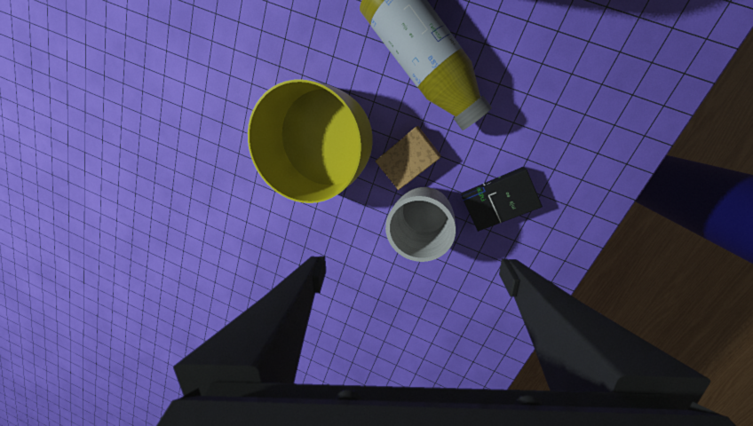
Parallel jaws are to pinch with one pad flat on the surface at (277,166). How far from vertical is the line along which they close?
about 87 degrees
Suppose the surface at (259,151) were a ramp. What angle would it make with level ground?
about 89 degrees
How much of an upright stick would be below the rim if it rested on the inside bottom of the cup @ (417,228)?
about 5cm
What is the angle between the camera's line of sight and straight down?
about 22 degrees
